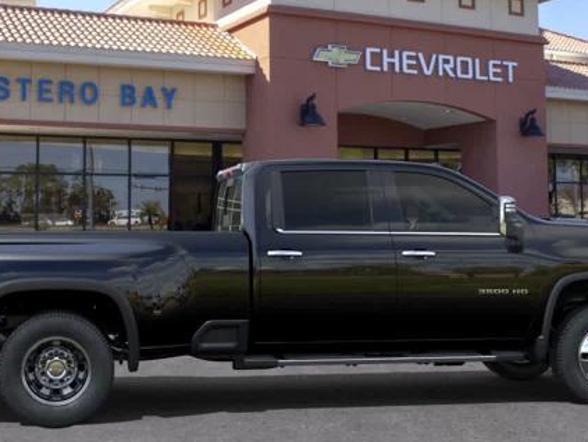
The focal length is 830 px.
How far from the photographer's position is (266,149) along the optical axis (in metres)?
22.8

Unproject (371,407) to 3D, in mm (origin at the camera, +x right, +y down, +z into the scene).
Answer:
(667, 1603, 7130)

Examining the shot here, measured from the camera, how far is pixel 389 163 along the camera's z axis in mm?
7384

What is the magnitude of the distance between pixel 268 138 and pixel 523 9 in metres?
9.94

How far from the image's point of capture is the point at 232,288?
6834 millimetres

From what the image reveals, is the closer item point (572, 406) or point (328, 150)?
point (572, 406)

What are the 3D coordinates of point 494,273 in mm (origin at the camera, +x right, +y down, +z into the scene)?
(1728, 450, 7172)

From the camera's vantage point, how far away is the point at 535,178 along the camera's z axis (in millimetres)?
26572

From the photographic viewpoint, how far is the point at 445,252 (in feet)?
23.5

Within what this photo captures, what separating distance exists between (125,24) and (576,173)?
1973 cm

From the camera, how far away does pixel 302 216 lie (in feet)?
23.7

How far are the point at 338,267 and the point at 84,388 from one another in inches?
89.4

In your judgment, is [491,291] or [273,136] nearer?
[491,291]

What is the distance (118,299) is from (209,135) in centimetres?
1839

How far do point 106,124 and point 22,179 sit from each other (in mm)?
3654

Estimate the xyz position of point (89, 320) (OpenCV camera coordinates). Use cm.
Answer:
(-173, 84, 705)

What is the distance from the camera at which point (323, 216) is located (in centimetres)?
725

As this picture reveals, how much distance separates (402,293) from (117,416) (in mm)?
2579

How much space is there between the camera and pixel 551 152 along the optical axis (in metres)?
31.9

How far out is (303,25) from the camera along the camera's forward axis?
75.7 ft

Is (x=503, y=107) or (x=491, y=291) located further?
(x=503, y=107)
